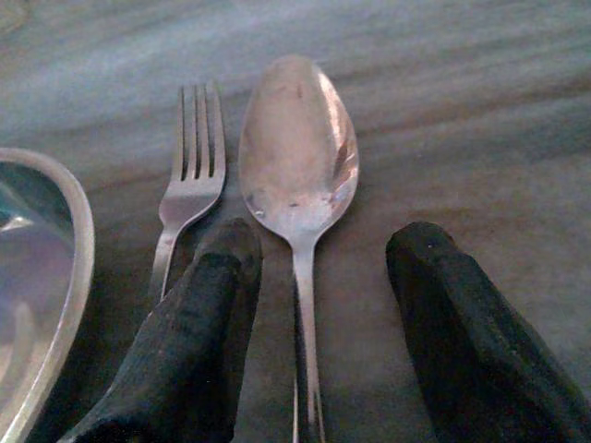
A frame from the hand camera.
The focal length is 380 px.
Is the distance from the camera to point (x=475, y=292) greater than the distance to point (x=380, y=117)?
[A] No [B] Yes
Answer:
[A]
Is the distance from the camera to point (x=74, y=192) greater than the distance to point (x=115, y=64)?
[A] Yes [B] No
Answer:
[B]
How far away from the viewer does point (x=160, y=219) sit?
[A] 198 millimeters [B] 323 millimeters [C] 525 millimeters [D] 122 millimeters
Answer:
[D]
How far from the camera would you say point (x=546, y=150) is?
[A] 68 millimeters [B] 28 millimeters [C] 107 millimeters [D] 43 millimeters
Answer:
[C]
